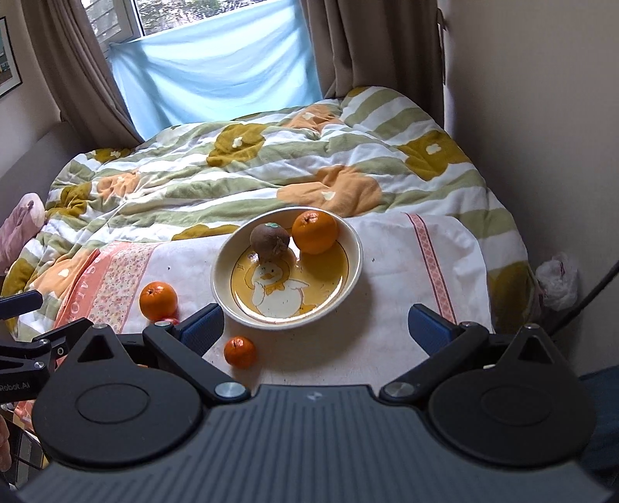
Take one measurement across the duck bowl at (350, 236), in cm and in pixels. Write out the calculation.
Physical size ~ 19.2 cm
Edges: (213, 292), (361, 245)
Size in the image = sqrt((361 - 213)**2 + (292 - 245)**2) = 155 px
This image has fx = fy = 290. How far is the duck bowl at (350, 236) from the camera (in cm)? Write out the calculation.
Depth = focal length * physical size / size in the image = 290 * 19.2 / 155 = 35.9 cm
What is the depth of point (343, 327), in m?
0.315
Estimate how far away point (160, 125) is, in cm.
145.8
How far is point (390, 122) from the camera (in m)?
0.958
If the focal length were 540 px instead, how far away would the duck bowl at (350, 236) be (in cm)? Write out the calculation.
Depth = focal length * physical size / size in the image = 540 * 19.2 / 155 = 66.9 cm
